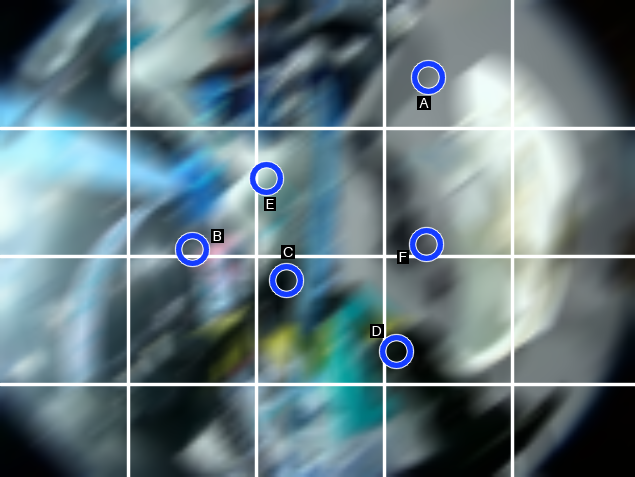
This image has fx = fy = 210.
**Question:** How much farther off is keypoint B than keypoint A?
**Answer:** Roughly 508.9 centimeters farther from the camera.

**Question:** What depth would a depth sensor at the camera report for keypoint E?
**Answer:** 36.1 centimeters from the camera.

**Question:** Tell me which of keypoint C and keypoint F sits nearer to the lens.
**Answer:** keypoint C

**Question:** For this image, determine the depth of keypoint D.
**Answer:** The camera is 6.6 centimeters from keypoint D.

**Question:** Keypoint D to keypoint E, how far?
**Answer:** The distance is about 35.0 centimeters.

